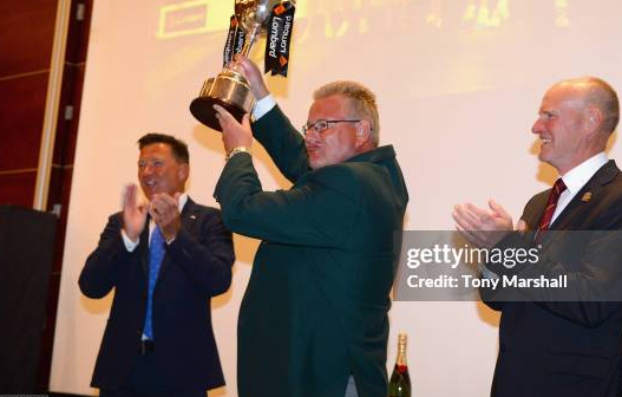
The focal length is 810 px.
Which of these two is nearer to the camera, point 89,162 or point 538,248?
point 538,248

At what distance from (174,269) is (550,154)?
1.32 m

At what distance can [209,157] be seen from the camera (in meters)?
4.08

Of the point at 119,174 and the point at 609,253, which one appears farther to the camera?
the point at 119,174

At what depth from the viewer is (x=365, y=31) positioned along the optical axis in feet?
11.9

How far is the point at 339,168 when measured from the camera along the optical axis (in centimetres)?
195

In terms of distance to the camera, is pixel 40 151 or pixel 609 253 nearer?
pixel 609 253

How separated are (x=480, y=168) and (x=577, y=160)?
114cm

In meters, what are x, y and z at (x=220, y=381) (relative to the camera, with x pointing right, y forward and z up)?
(-0.30, 2.69, -0.60)

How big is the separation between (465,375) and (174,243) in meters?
1.25

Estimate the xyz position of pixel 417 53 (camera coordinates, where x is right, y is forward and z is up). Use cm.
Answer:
(45, 346, 62)

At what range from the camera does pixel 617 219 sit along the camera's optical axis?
6.06 ft

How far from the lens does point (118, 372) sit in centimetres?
259

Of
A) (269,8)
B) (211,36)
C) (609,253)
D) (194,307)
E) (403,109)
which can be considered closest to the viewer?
(609,253)

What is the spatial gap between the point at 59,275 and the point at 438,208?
2.40 metres

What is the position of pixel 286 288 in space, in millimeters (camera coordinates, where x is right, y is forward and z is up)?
(-58, 1897, -210)

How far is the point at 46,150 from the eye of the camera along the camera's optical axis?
15.7 ft

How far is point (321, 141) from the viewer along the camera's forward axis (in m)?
2.11

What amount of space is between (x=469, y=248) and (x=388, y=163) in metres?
0.79

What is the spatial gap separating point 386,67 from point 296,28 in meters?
0.58

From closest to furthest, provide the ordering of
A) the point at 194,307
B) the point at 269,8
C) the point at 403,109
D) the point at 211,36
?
the point at 269,8
the point at 194,307
the point at 403,109
the point at 211,36

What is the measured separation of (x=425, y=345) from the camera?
10.6 ft

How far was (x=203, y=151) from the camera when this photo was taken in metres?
4.10
